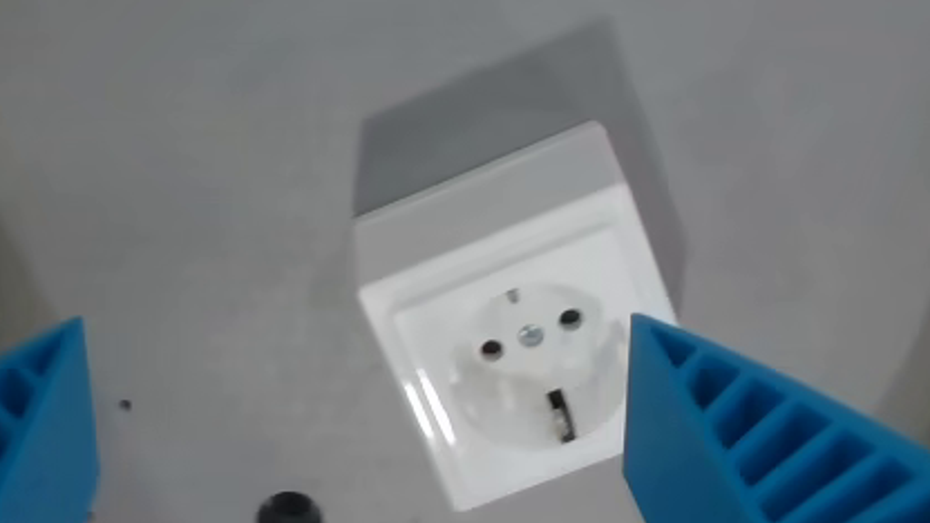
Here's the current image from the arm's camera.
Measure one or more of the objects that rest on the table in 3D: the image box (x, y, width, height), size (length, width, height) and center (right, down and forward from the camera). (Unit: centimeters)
- white power socket: [358, 125, 315, 385], [6.5, 6.1, 4.9], [1.4, 1.2, 31.8] cm

